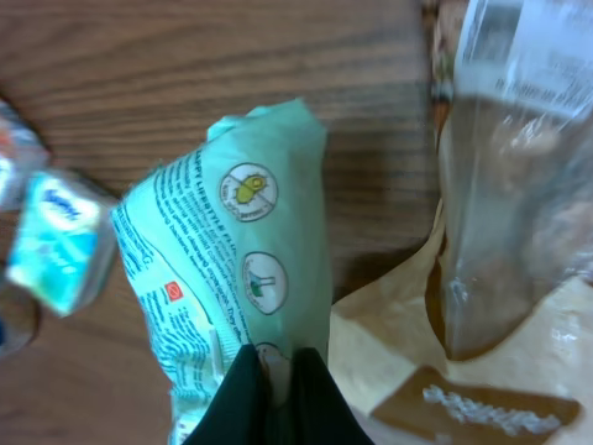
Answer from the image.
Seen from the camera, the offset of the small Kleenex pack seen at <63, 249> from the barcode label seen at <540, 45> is 21.7 cm to the left, 7.6 cm down and 9.4 cm forward.
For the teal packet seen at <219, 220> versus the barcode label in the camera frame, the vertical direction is down.
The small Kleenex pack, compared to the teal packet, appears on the left side in the image.
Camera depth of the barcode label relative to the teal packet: farther.
